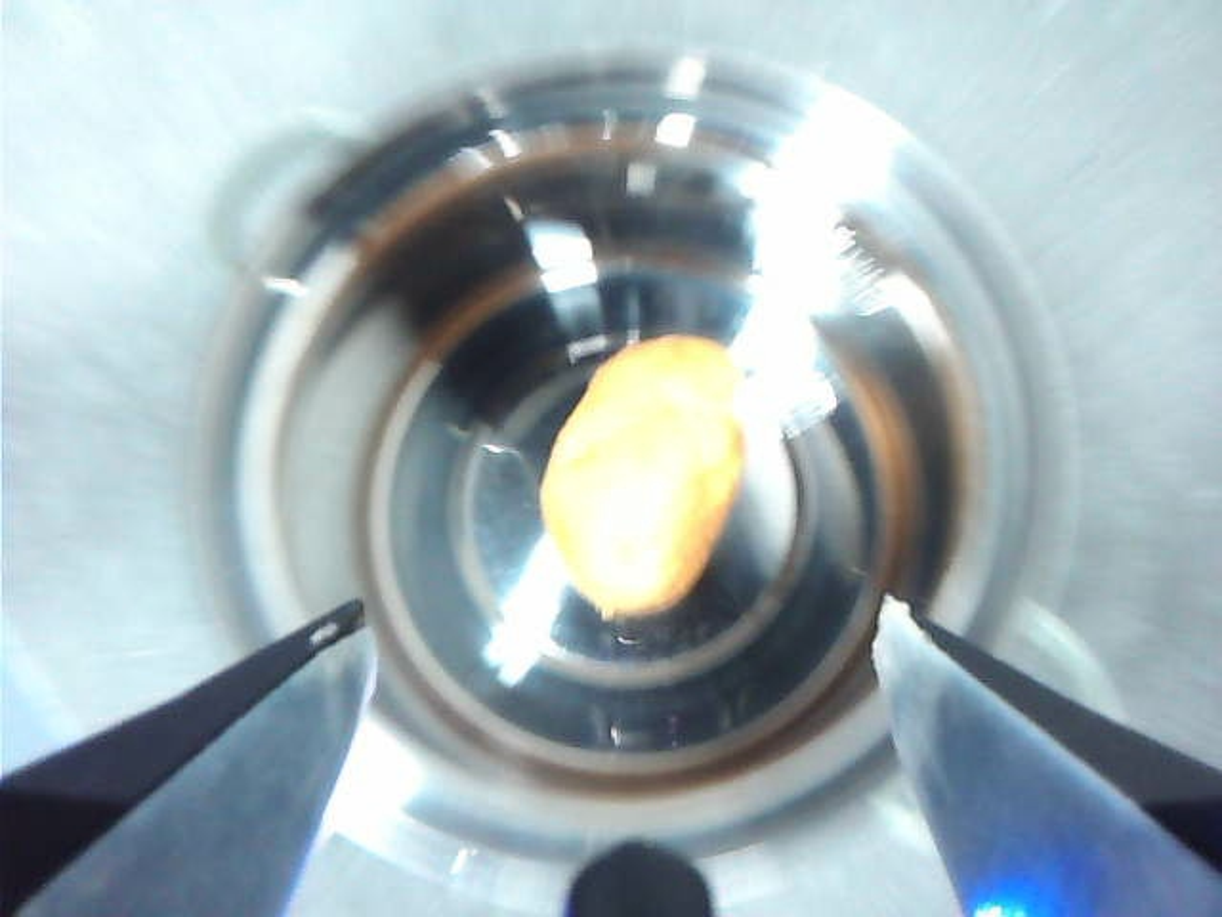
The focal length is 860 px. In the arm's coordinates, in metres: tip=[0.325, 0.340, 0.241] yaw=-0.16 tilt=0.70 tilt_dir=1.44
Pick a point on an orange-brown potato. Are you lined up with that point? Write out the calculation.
Orange-brown potato: at (646, 474)
Going straight down, the gripper lands at: (635, 694)
Error right in the image ≈ 0.004 m
Error up in the image ≈ 0.059 m
Image right, in the arm's axes = (cos(yaw), sin(yaw)) = (cos(-0.16), sin(-0.16)) = (0.987, -0.159)
Image up, in the arm's axes = (-sin(yaw), cos(yaw)) = (0.159, 0.987)
Move = error right × image right + error up × image up = 0.004 × (0.987, -0.159) + 0.059 × (0.159, 0.987) = (0.013, 0.058) m
New position = tip + move = (0.325, 0.340) + (0.013, 0.058) = (0.338, 0.398) m
Distance to move = √(0.013² + 0.058²) = 0.059 m
Lined up (within 0.02 m)? 0.059 ≥ 0.02, so no
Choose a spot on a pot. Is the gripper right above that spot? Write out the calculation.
Pot: at (251, 442)
Going straight down, the gripper lands at: (635, 694)
Error right in the image ≈ -0.111 m
Error up in the image ≈ 0.065 m
Image right, in the arm's axes = (cos(yaw), sin(yaw)) = (cos(-0.16), sin(-0.16)) = (0.987, -0.159)
Image up, in the arm's axes = (-sin(yaw), cos(yaw)) = (0.159, 0.987)
Move = error right × image right + error up × image up = -0.111 × (0.987, -0.159) + 0.065 × (0.159, 0.987) = (-0.099, 0.082) m
New position = tip + move = (0.325, 0.340) + (-0.099, 0.082) = (0.226, 0.422) m
Distance to move = √((-0.099)² + 0.082²) = 0.129 m
Lined up (within 0.02 m)? 0.129 ≥ 0.02, so no
